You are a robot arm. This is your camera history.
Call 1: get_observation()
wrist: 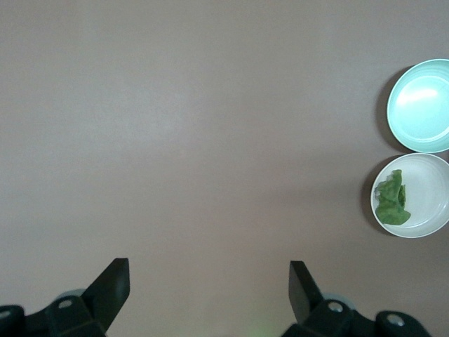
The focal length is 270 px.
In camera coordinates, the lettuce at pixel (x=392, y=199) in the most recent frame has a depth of 23.5in.
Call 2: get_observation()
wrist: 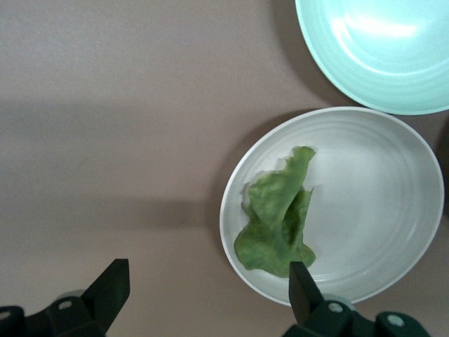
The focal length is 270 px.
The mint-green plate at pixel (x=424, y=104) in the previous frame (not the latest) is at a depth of 23.6in.
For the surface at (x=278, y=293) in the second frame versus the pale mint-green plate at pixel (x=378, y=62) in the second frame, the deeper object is the surface at (x=278, y=293) in the second frame.
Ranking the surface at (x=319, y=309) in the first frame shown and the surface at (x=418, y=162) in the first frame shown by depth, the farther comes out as the surface at (x=418, y=162) in the first frame shown.
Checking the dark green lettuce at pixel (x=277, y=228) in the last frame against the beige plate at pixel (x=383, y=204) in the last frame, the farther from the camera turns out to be the beige plate.
